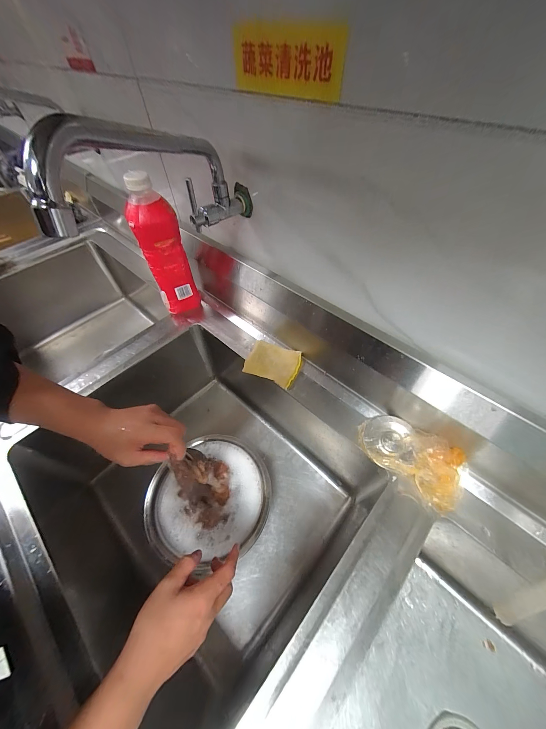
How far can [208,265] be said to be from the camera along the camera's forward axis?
55.5 cm

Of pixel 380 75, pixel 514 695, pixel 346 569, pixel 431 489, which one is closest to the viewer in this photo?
pixel 380 75

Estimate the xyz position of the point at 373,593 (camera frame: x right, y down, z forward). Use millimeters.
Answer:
(123, 282, 314)

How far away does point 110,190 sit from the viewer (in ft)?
2.42

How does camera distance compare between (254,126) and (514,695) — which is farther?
(514,695)

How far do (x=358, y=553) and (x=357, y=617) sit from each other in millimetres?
62

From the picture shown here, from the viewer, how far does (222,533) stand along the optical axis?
513 millimetres

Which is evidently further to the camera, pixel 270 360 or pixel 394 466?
pixel 270 360

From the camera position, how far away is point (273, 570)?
52.0 centimetres

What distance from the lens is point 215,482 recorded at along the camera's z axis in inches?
22.04

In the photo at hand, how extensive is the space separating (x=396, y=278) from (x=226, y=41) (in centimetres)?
34.9

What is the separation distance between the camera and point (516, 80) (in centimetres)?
26.1

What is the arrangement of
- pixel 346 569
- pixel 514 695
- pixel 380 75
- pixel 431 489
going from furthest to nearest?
pixel 514 695, pixel 431 489, pixel 346 569, pixel 380 75

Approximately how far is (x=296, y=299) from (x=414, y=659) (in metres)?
0.66

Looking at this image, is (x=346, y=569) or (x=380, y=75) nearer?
(x=380, y=75)

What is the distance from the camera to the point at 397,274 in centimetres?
35.7

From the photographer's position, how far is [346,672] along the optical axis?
0.28 metres

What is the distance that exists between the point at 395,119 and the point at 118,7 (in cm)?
52.8

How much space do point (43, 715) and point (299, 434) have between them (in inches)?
20.52

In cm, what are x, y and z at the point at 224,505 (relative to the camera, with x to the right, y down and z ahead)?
(-10.2, 29.8, 53.8)

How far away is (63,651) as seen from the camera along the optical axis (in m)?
0.29

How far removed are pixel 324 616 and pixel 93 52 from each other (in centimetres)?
98.0

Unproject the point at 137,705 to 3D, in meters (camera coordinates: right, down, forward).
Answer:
(-0.125, 0.313, 0.234)
